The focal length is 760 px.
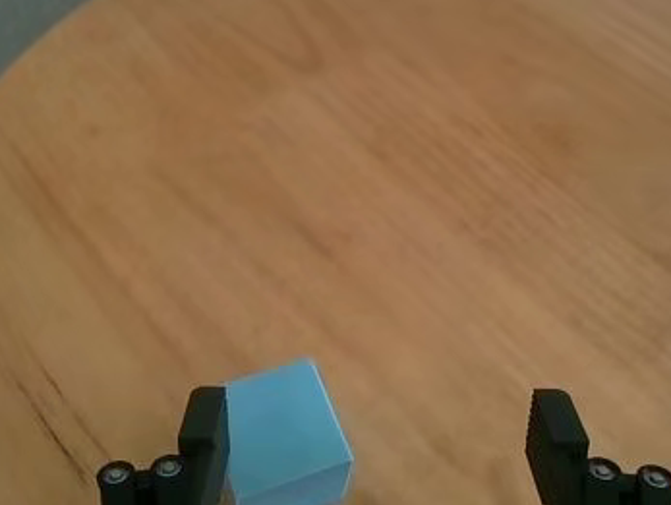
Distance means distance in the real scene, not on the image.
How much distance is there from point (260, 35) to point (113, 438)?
0.609 ft

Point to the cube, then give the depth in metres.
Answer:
(289, 442), 0.189 metres

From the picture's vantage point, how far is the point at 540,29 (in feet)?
1.128

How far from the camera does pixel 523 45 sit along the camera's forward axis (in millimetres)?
336

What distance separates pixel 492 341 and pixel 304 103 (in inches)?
4.84

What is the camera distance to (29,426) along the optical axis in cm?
21.7

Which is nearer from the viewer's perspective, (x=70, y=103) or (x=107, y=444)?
(x=107, y=444)

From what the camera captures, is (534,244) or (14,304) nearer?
(14,304)

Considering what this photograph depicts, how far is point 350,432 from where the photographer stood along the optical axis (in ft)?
0.734

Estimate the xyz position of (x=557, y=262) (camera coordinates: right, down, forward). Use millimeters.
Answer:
(78, 3, 266)

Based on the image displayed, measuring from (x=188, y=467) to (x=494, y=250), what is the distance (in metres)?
0.153

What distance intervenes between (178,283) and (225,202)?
0.037m

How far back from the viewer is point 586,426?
230 millimetres

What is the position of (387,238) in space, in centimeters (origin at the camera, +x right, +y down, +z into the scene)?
(1.8, -0.5, 26.7)

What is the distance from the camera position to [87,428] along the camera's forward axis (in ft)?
0.714

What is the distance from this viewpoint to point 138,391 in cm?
22.6

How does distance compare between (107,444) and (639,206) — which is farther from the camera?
(639,206)

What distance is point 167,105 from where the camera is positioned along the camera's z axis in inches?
11.72
